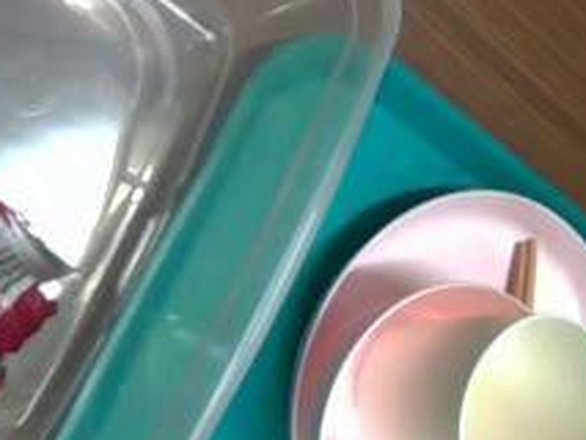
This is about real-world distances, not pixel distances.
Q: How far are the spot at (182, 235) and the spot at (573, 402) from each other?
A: 151 millimeters
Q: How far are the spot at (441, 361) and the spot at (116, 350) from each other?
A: 112 millimeters
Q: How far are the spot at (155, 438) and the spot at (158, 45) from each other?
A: 150 millimeters
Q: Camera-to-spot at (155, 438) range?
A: 243 millimeters
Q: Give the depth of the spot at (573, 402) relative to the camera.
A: 309 millimeters
